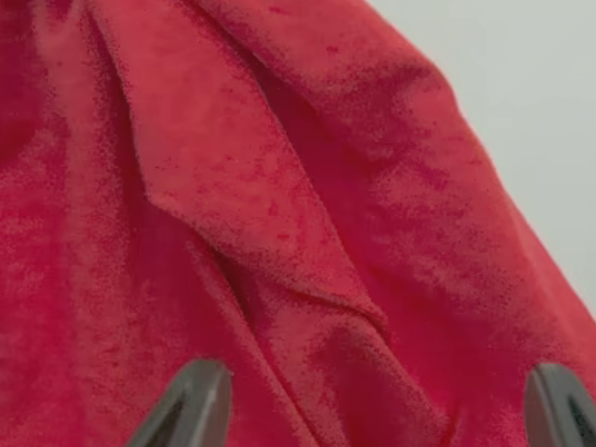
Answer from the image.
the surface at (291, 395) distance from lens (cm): 15.3
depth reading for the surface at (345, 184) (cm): 15.5
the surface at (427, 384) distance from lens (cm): 15.8
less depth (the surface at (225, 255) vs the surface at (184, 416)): surface at (184, 416)
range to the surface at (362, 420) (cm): 15.8
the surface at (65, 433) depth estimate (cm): 15.6
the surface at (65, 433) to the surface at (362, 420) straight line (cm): 6.2
